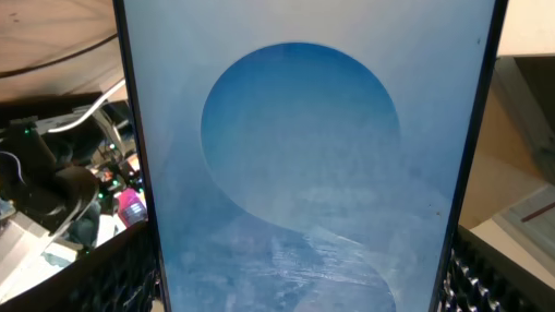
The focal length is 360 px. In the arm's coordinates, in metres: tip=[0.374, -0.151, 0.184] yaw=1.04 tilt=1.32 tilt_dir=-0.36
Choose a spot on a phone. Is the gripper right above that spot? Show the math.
Phone: at (311, 27)
Where the gripper would land: (298, 241)
Gap right in the image: about 0.032 m
Gap up in the image: about 0.020 m
Image right, in the arm's axes = (cos(yaw), sin(yaw)) = (cos(1.04), sin(1.04)) = (0.506, 0.862)
Image up, in the arm's axes = (-sin(yaw), cos(yaw)) = (-0.862, 0.506)
Move = gap right * image right + gap up * image up = 0.032 * (0.506, 0.862) + 0.020 * (-0.862, 0.506) = (-0.001, 0.038) m
Target = tip + move = (0.374, -0.151) + (-0.001, 0.038) = (0.373, -0.113) m
Distance to move = sqrt((-0.001)^2 + 0.038^2) = 0.038 m
Lined up (within 0.02 m)? 0.038 >= 0.02, so no
